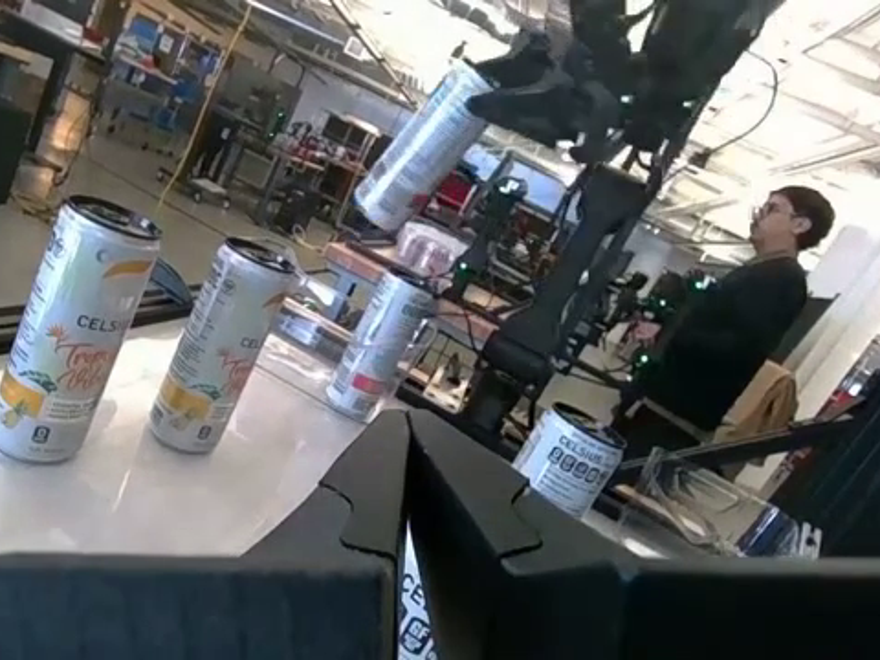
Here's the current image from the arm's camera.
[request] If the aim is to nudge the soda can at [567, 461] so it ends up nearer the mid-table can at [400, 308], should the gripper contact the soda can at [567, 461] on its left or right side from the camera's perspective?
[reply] right
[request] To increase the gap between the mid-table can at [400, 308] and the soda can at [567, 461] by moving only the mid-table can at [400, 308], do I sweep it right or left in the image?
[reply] left
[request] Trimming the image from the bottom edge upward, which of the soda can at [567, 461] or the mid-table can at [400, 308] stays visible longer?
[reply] the mid-table can
